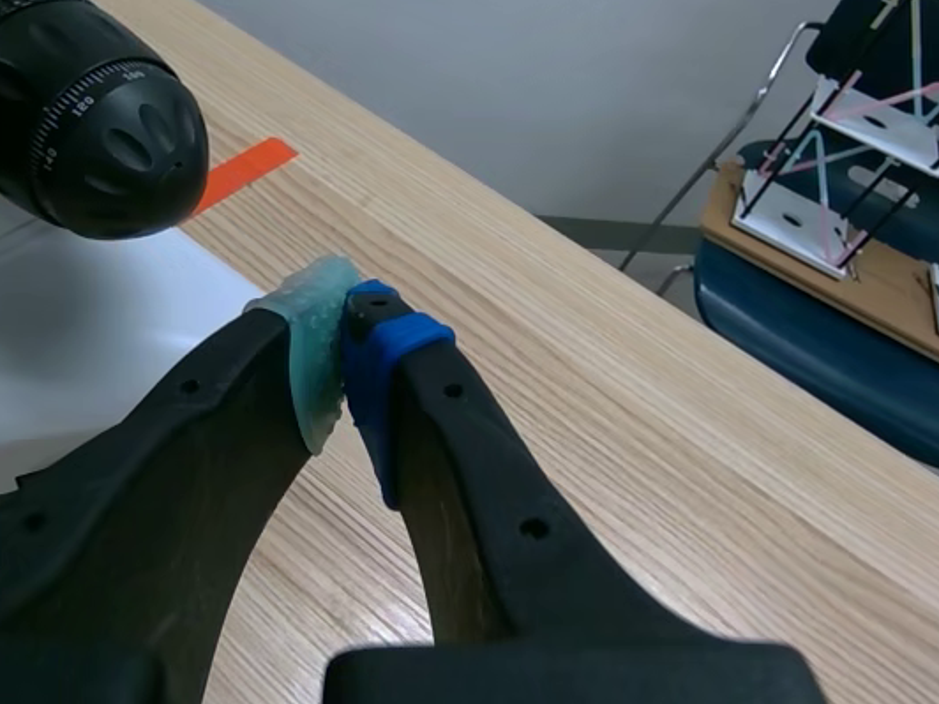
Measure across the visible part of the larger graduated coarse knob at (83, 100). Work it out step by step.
True span ~ 5.3 cm
Edges: (10, 200), (133, 35)
Span in pixels = sqrt((133 - 10)**2 + (200 - 35)**2) = 206 px
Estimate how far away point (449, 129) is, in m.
1.223
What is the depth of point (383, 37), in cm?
108.2
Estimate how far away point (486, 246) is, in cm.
37.3
